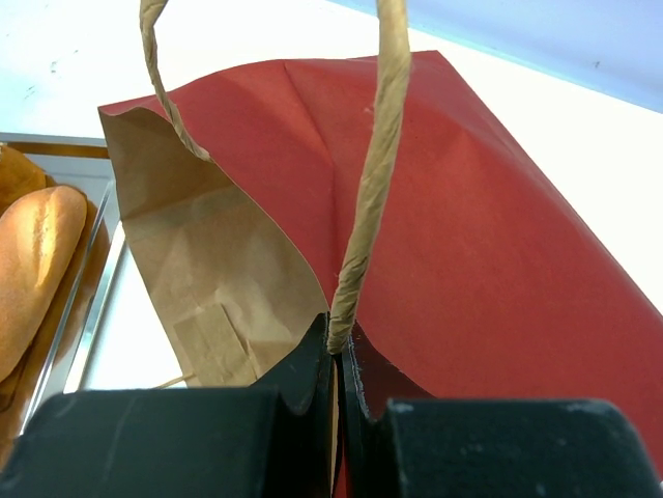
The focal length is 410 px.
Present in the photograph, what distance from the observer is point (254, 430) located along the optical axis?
0.032m

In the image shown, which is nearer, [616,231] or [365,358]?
[365,358]

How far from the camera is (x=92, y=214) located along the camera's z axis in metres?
0.424

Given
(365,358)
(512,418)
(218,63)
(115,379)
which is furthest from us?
(218,63)

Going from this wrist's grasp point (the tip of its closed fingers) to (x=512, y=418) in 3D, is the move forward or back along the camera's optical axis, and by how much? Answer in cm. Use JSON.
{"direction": "back", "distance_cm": 11.7}

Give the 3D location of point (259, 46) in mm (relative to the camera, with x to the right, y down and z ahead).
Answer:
(-97, -252, 488)

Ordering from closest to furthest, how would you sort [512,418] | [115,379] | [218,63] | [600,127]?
[512,418] < [115,379] < [600,127] < [218,63]

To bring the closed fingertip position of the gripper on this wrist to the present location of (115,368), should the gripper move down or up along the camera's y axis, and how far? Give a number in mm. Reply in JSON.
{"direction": "down", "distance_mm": 85}

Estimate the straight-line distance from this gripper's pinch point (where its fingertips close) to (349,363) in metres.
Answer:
0.055

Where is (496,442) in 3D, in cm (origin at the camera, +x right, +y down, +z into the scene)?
(1.2, 1.4, 3.1)

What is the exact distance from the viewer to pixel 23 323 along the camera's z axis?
14.14 inches

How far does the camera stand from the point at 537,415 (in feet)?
0.107

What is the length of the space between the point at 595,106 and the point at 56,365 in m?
0.591

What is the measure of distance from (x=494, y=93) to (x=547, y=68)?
0.071 metres

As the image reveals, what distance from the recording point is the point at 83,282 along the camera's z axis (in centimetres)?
39.8

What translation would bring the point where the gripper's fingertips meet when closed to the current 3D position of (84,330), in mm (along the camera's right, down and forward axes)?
(-239, 53, 230)

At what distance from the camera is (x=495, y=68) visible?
44.9cm

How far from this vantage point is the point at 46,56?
1.672 feet

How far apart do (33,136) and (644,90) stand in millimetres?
678

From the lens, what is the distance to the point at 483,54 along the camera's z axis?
1.505ft

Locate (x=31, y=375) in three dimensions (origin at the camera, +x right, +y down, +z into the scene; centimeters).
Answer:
(-28.4, 11.0, 37.1)

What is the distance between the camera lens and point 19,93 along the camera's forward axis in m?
0.492

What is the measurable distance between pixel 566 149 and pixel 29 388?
1.841 feet

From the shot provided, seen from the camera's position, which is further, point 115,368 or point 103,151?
point 103,151

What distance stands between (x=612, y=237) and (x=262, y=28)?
0.453 meters

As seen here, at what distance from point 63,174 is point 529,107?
1.675 ft
